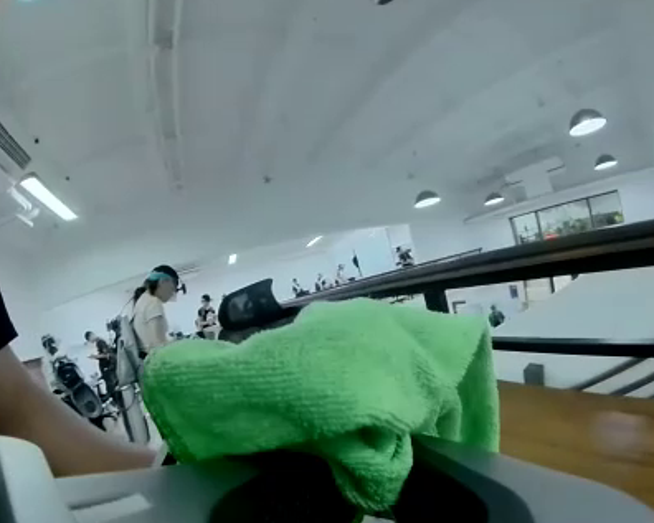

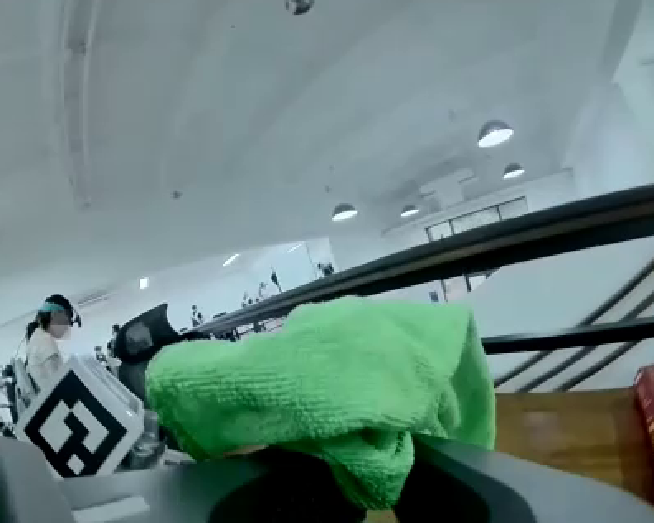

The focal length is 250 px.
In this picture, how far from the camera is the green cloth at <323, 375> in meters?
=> 0.07
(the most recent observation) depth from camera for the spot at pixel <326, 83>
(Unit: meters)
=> 2.98
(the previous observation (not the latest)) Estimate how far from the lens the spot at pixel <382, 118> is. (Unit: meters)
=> 3.58
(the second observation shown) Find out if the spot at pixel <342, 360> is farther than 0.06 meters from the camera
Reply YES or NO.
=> YES
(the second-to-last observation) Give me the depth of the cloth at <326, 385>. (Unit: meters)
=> 0.07
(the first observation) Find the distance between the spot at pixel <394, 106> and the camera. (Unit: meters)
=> 3.35
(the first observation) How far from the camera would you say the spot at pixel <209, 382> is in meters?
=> 0.07
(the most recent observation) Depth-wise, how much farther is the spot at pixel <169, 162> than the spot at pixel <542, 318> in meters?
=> 2.11
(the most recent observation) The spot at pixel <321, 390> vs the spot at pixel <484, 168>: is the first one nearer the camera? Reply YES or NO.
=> YES
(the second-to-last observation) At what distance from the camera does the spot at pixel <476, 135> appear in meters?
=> 3.89
